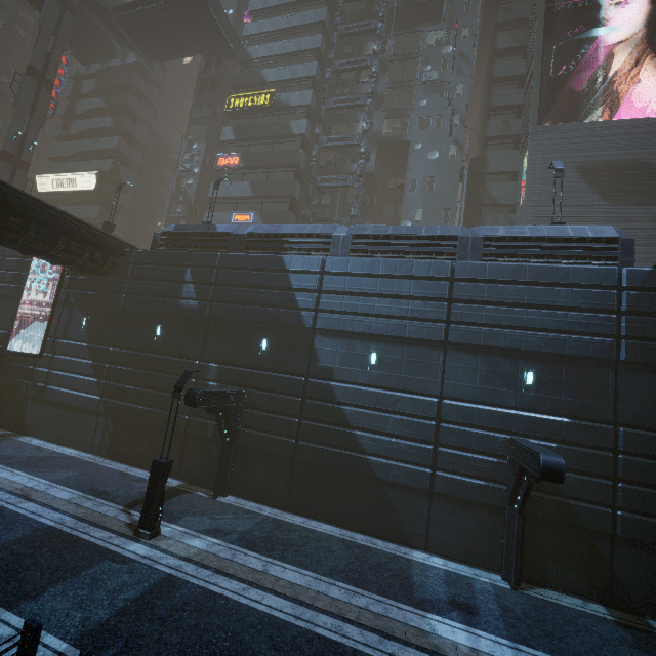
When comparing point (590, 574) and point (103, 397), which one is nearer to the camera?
point (590, 574)

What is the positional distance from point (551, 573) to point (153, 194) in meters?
53.5

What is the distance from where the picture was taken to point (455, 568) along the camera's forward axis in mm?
11984

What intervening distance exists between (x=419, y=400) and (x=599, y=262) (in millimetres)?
9005

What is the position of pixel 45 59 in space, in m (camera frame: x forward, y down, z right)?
(32.53, -26.58, -28.01)

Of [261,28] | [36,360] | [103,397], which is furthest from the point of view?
[261,28]

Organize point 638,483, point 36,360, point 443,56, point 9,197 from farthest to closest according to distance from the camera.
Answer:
point 443,56, point 36,360, point 9,197, point 638,483

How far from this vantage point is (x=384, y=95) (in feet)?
102

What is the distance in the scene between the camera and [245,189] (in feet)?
99.3

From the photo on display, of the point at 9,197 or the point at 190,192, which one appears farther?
the point at 190,192

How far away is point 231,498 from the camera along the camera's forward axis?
15.1 meters

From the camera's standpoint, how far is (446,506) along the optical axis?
12.9 metres

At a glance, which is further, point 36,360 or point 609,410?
point 36,360

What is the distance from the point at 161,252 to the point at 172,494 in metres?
13.0

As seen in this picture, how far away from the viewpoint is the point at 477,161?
29.2 metres

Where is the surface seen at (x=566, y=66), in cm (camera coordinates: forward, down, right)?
(3694, -2949, 2684)

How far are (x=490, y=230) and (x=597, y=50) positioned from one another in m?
47.2

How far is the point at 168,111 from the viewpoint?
46031mm

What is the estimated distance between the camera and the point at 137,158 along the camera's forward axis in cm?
4222

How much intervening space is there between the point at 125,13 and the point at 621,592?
54768 millimetres

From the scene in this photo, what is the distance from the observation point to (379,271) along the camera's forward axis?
15188mm

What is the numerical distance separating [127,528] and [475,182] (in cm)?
3473

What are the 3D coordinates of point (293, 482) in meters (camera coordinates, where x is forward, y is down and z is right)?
(14.80, 6.96, -1.55)
